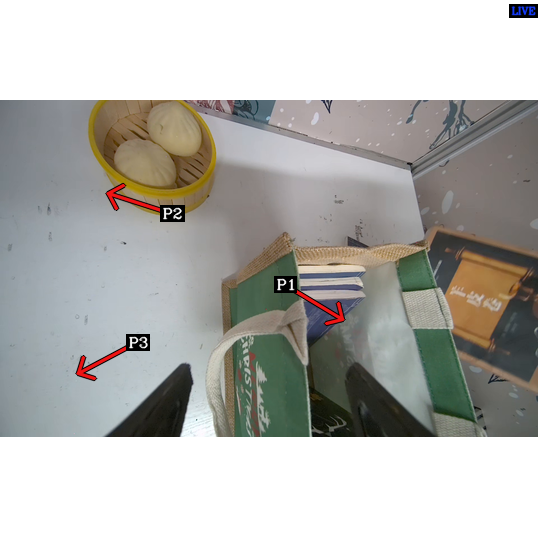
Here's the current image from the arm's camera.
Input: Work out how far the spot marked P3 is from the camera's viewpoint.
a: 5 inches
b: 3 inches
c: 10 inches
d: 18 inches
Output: c
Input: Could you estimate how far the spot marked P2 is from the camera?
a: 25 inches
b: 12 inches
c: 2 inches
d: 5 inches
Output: b
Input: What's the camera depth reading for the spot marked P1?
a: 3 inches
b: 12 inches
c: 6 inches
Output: b
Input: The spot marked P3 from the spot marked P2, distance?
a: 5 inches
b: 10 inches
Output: b
